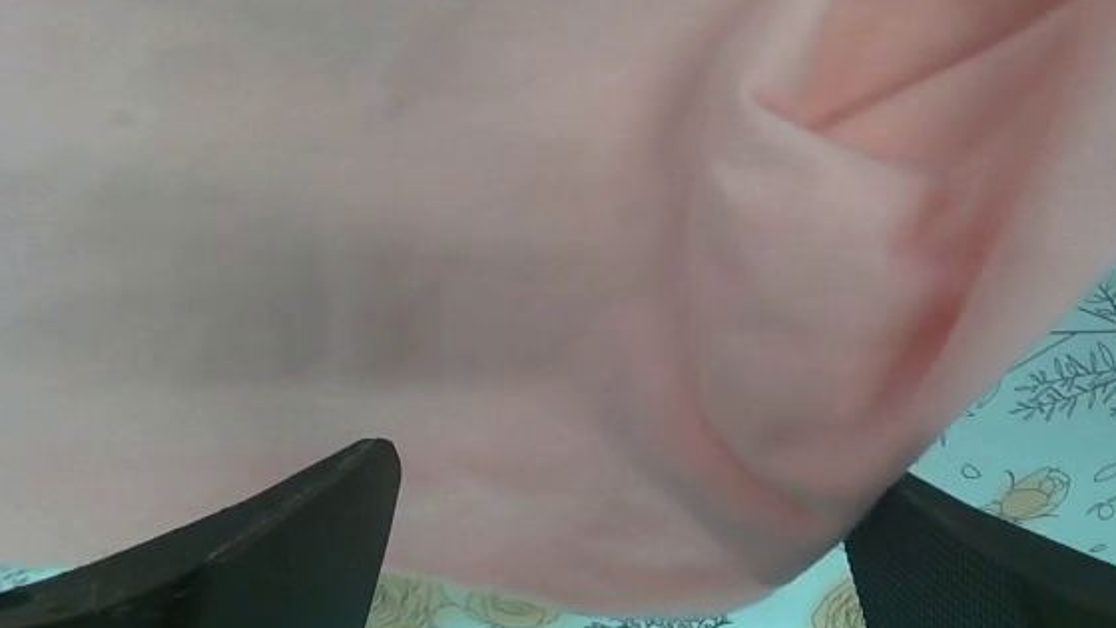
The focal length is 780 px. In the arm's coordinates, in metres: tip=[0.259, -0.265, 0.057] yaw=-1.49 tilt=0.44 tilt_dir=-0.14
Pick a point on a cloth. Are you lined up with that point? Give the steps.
Cloth: pixel (652, 202)
Where the gripper would land: (594, 377)
Gap right in the picture ≈ 0.012 m
Gap up in the picture ≈ 0.041 m
Picture right, in the arm's axes = (cos(yaw), sin(yaw)) = (cos(-1.49), sin(-1.49)) = (0.081, -0.997)
Picture up, in the arm's axes = (-sin(yaw), cos(yaw)) = (0.997, 0.081)
Move = gap right × picture right + gap up × picture up = 0.012 × (0.081, -0.997) + 0.041 × (0.997, 0.081) = (0.042, -0.009) m
Target = tip + move = (0.259, -0.265) + (0.042, -0.009) = (0.301, -0.274) m
Length of the move = √(0.042² + (-0.009)²) = 0.043 m
Lined up (within 0.02 m)? 0.043 ≥ 0.02, so no
